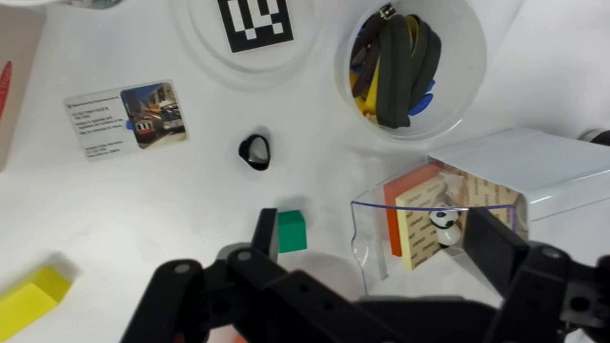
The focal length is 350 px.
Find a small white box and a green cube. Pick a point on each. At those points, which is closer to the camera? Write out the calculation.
Small white box: pixel (553, 166), depth ~ 27.3 cm
Green cube: pixel (292, 231), depth ~ 32.8 cm
Depths: 27.3 < 32.8
Closer to the camera: small white box
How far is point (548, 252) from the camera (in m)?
0.115
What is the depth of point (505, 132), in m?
0.376
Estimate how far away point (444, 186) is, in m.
0.335
